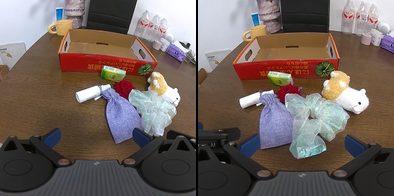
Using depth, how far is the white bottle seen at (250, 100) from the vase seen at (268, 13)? approx. 57.0cm
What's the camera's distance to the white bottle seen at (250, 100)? approx. 33.0cm
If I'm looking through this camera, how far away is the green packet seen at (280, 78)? approx. 34.7cm
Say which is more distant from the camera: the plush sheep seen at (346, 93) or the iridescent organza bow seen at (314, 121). the plush sheep
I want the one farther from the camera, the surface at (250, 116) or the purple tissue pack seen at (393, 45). the purple tissue pack seen at (393, 45)
